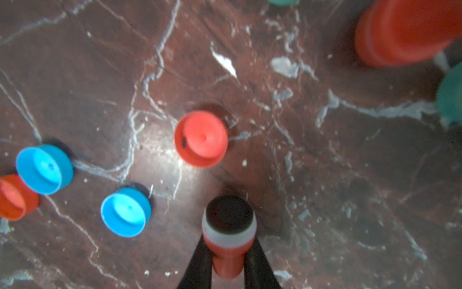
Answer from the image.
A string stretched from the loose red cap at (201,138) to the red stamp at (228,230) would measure 42 mm.
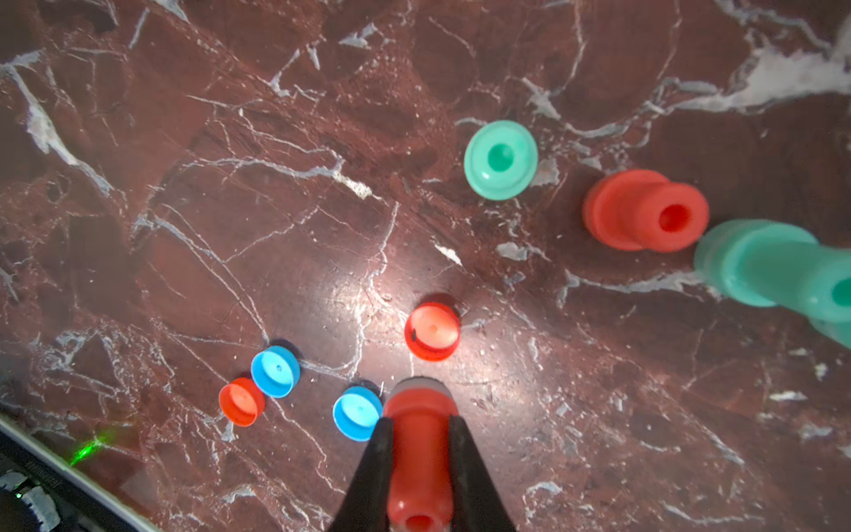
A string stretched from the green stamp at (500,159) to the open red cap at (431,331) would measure 81 mm.
